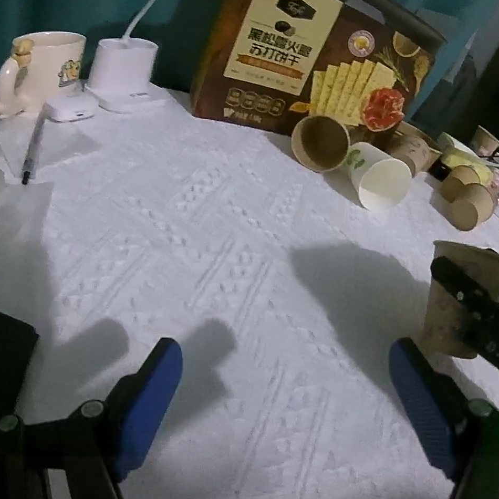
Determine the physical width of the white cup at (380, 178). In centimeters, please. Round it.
9 centimeters.
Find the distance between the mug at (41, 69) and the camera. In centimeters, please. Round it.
23 centimeters.
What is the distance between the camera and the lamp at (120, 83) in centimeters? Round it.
33 centimeters.
